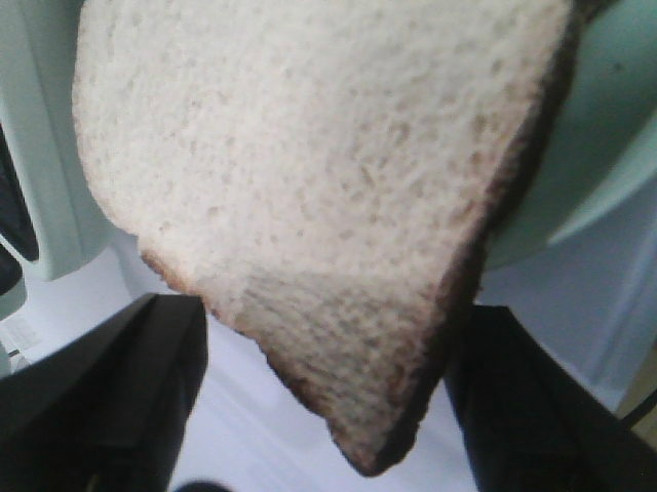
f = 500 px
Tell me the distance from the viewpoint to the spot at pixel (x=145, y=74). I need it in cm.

14 cm

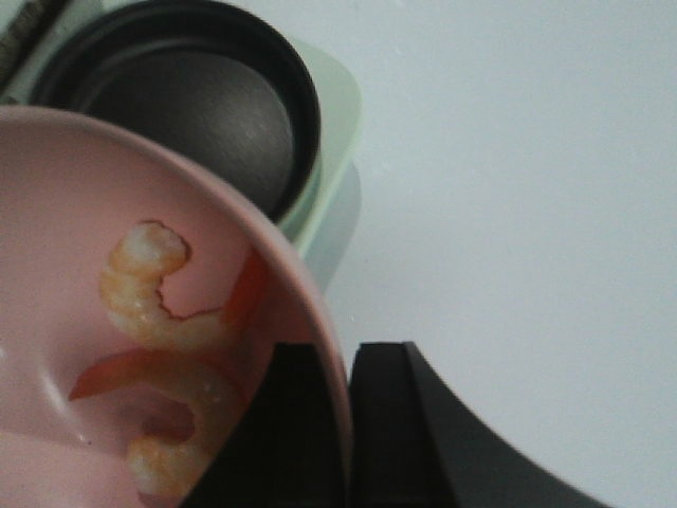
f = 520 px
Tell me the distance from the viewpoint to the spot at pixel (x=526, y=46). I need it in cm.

42 cm

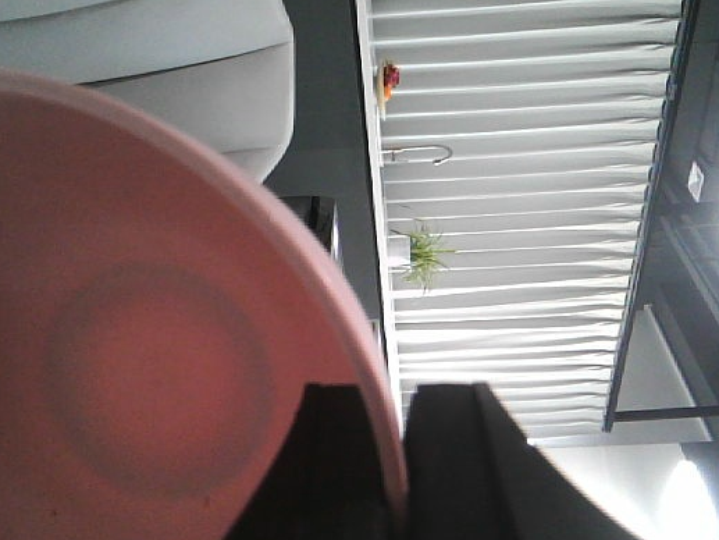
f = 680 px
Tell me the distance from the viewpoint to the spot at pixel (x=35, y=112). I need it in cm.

13 cm

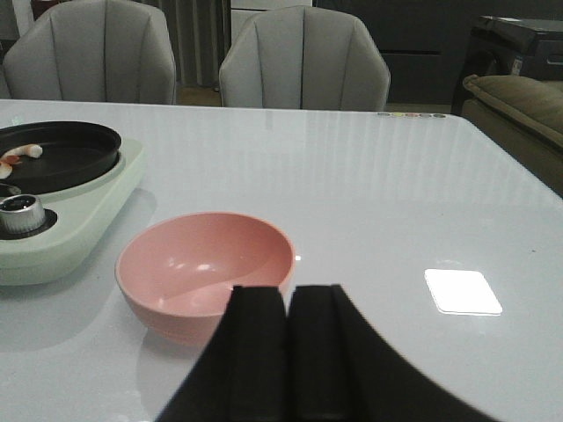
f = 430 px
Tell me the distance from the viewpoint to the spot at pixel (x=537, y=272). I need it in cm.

42 cm

